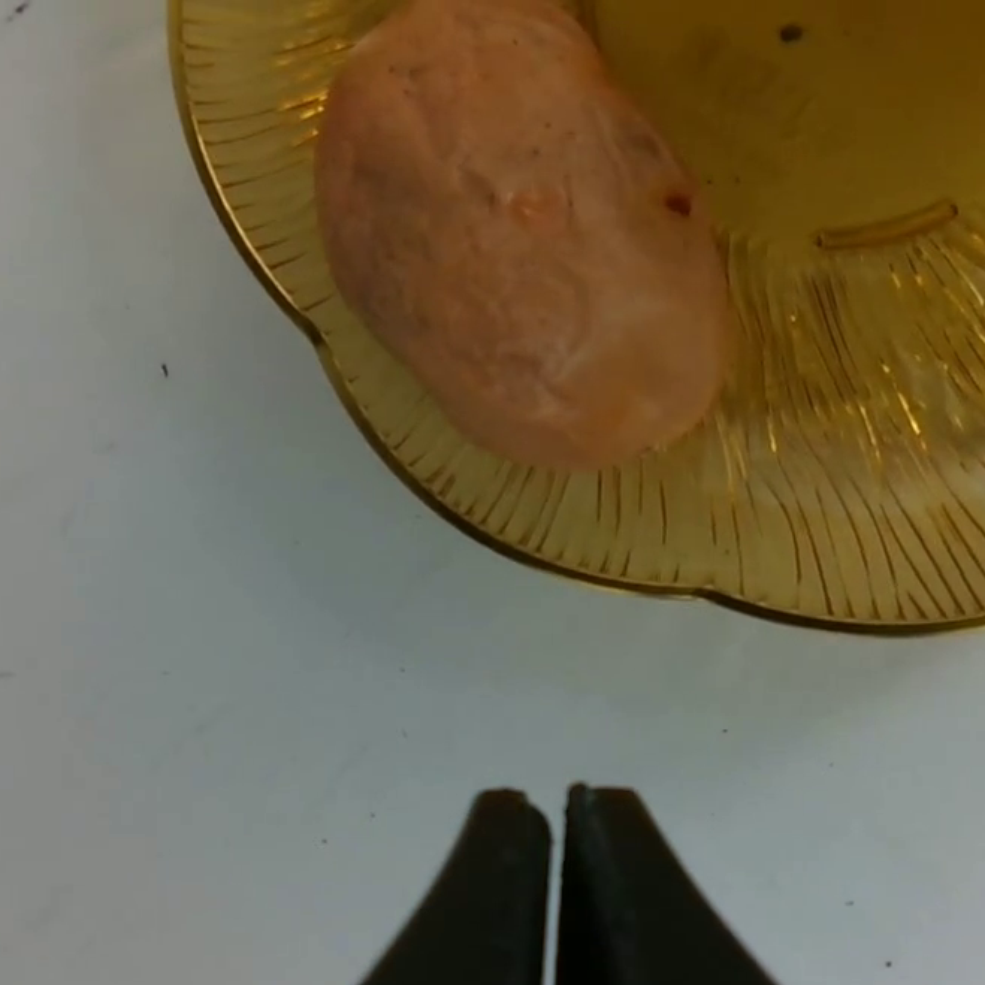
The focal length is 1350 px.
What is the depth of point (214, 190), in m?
0.25
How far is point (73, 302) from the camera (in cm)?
31.1
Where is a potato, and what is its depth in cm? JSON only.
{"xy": [517, 241], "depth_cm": 22.1}
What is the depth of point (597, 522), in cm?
26.4
